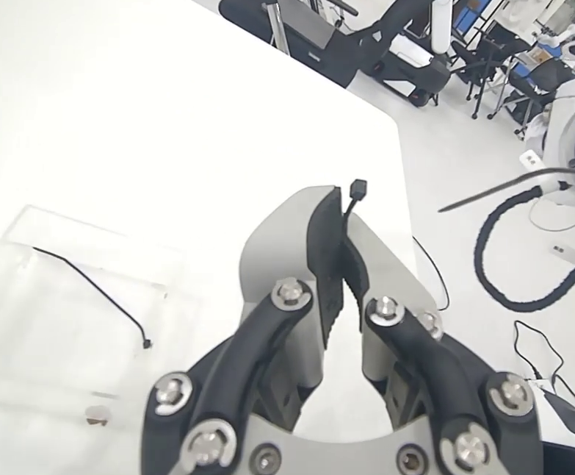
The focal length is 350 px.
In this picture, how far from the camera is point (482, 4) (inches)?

121.6 inches

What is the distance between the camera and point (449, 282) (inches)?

59.6 inches

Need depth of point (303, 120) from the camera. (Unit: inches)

19.1 inches

